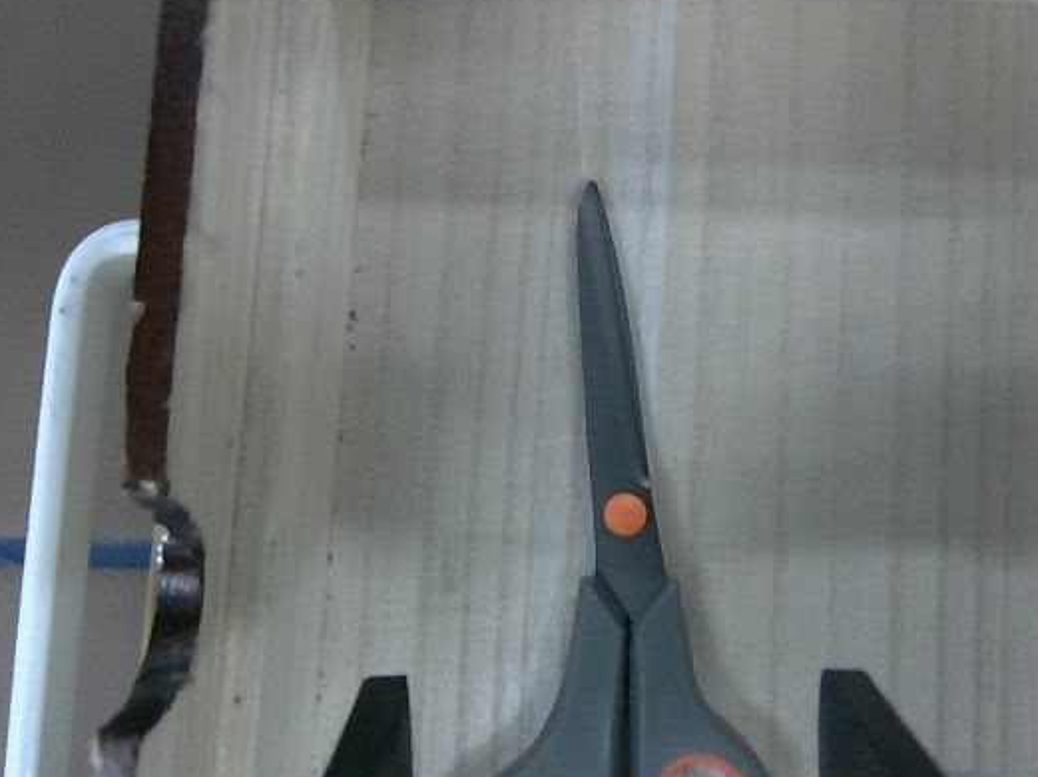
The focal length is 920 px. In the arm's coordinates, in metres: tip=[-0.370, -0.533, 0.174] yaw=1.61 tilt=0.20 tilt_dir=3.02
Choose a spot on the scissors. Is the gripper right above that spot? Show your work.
Scissors: pixel (634, 722)
Spot straight below the gripper: (589, 664)
Error right in the image ≈ 0.010 m
Error up in the image ≈ -0.012 m
Image right, in the arm's axes = (cos(yaw), sin(yaw)) = (cos(1.61), sin(1.61)) = (-0.039, 0.999)
Image up, in the arm's axes = (-sin(yaw), cos(yaw)) = (-0.999, -0.039)
Move = error right × image right + error up × image up = 0.010 × (-0.039, 0.999) + (-0.012) × (-0.999, -0.039) = (0.012, 0.010) m
Target = tip + move = (-0.370, -0.533) + (0.012, 0.010) = (-0.358, -0.523) m
Length of the move = √(0.012² + 0.010²) = 0.016 m
Lined up (within 0.02 m)? 0.016 < 0.02, so yes
